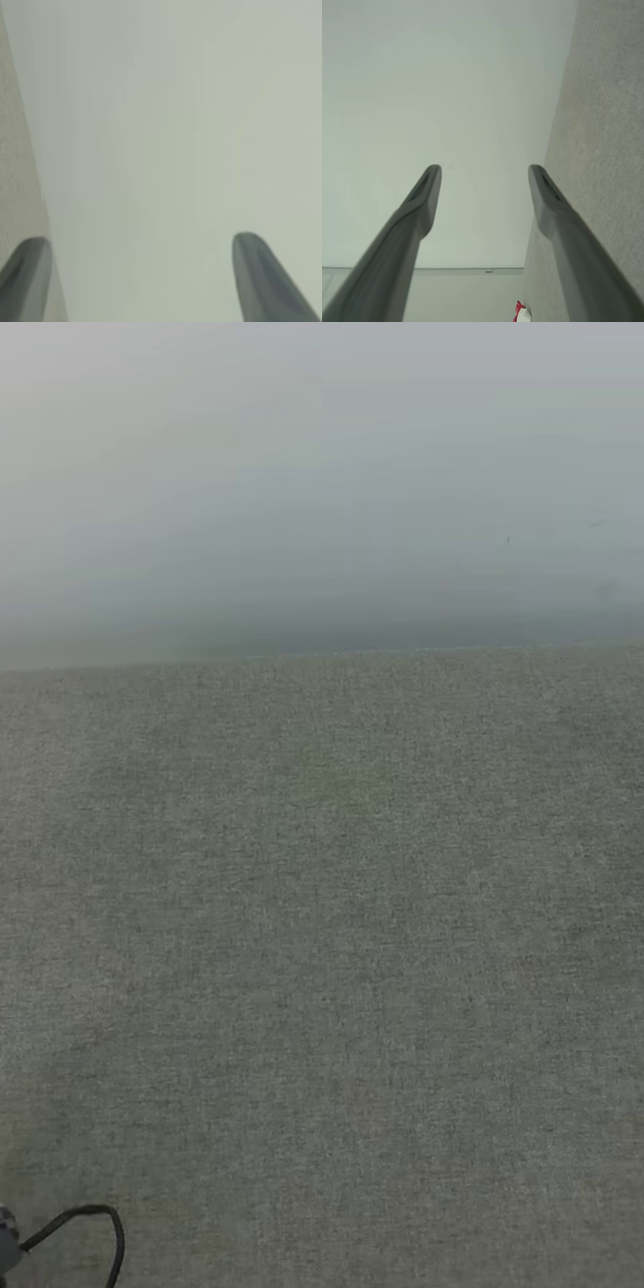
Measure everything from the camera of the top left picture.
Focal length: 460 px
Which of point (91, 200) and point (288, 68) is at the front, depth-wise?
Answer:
Point (288, 68) is closer to the camera.
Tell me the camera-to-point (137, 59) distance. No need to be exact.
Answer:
The camera is 609 mm from point (137, 59).
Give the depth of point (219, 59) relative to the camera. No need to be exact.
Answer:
Its depth is about 603 mm.
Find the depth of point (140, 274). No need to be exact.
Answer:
Estimated at 790 mm.
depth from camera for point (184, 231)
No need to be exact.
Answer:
It's roughly 741 mm from the lens.
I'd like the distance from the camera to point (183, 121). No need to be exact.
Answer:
It's roughly 646 mm from the lens.
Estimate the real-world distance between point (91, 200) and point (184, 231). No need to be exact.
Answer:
~156 mm
